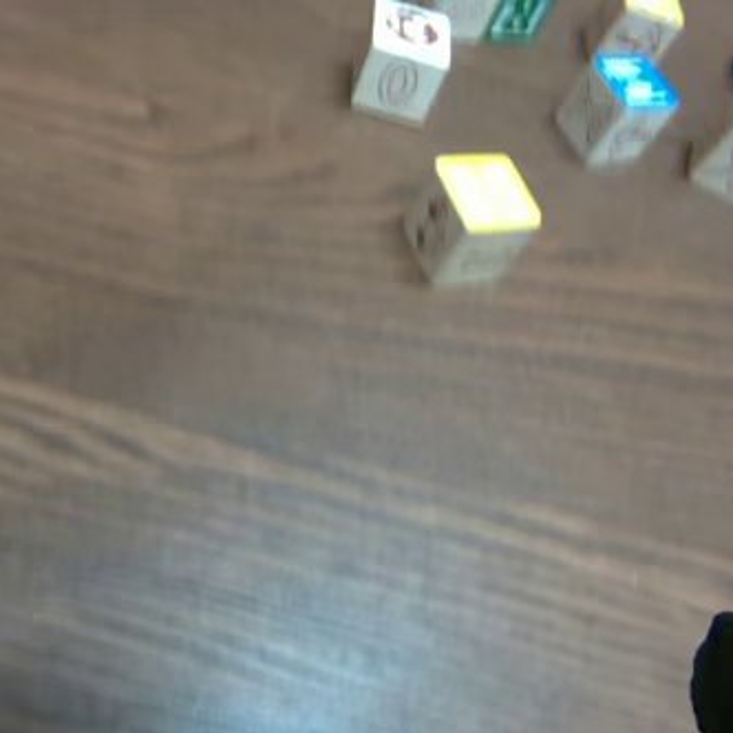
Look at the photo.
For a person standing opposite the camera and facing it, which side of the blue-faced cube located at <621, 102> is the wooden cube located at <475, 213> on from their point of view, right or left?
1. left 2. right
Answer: 2.
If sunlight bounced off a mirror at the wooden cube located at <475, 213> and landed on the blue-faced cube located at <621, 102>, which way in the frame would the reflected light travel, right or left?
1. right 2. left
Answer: 1.
